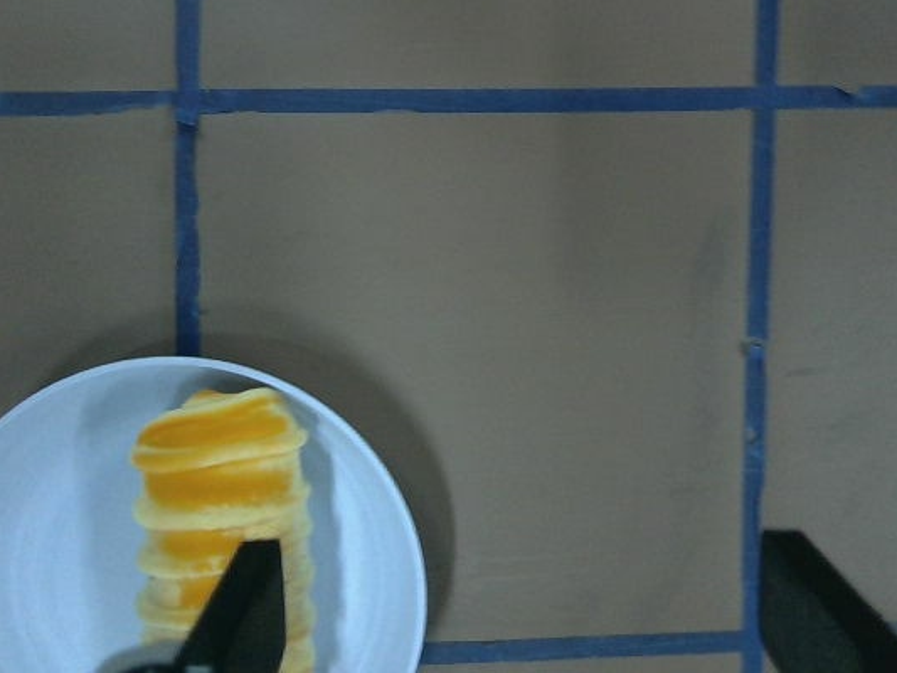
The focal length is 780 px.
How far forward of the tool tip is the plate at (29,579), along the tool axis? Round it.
About 16 centimetres

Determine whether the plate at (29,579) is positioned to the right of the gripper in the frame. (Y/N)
N

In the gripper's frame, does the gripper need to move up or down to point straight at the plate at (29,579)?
Down

